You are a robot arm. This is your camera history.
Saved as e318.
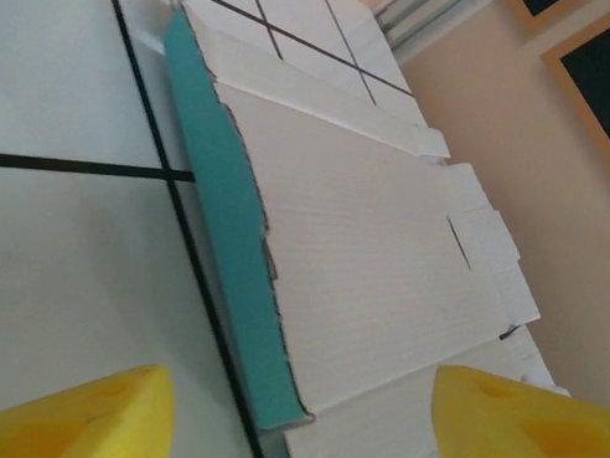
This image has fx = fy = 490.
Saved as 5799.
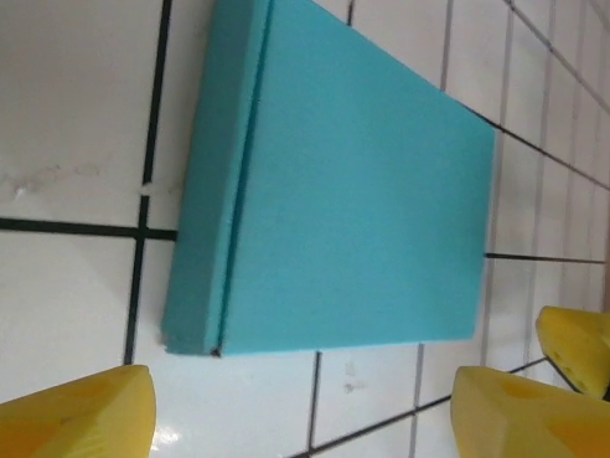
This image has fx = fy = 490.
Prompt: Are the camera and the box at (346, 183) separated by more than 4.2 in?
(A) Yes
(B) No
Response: A

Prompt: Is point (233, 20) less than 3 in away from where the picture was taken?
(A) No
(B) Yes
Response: A

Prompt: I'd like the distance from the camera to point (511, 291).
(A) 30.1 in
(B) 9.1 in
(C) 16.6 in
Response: C

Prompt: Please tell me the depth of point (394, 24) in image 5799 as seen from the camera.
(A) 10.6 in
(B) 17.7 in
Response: A

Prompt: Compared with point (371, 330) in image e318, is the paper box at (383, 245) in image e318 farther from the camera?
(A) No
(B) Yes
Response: B

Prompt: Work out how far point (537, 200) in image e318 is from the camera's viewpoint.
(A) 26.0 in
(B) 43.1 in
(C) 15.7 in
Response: C

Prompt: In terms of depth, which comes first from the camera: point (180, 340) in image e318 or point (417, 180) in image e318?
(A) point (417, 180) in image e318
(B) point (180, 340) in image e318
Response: B

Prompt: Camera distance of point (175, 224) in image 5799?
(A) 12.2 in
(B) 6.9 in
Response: B

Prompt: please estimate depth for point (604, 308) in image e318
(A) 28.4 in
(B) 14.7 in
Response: B

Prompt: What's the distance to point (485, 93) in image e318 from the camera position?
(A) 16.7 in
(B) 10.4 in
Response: A

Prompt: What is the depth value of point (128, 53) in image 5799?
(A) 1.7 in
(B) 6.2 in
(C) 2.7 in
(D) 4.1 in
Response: B

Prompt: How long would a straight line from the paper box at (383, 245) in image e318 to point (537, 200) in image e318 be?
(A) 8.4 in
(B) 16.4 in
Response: A

